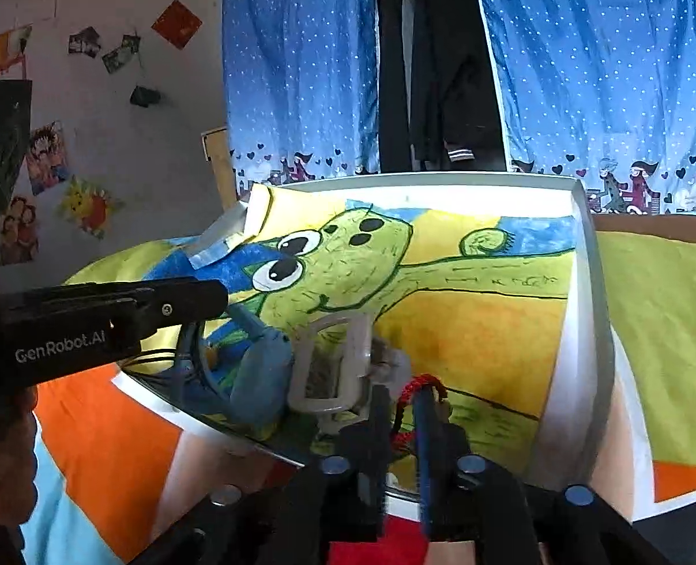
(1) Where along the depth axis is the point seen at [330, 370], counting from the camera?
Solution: 16.1 cm
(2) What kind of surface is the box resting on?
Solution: It is resting on a colourful cloth with patches of orange, green and other colours, like a bedspread.
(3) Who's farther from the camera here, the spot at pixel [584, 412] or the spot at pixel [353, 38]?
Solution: the spot at pixel [353, 38]
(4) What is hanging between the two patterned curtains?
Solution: Dark clothing is hanging between the curtains.
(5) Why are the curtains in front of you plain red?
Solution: They aren't; they're blue with white dots and little figures.
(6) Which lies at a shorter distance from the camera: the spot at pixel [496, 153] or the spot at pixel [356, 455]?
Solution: the spot at pixel [356, 455]
